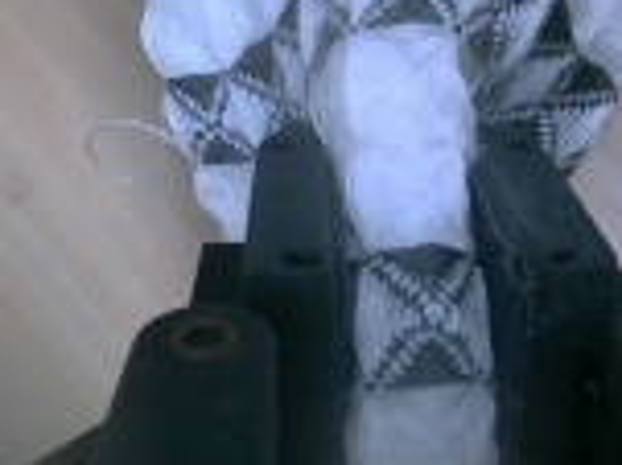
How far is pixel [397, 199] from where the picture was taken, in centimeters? I'd estimate 8.4 centimeters.
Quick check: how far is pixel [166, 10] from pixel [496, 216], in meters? My estimate is 0.045 meters.
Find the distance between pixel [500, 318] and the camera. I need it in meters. Roughly 0.080 meters from the viewpoint.
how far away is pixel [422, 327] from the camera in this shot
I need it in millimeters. It's about 82 millimeters away.
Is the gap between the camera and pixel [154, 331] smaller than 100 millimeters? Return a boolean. true
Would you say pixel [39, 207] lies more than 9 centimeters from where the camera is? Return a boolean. true
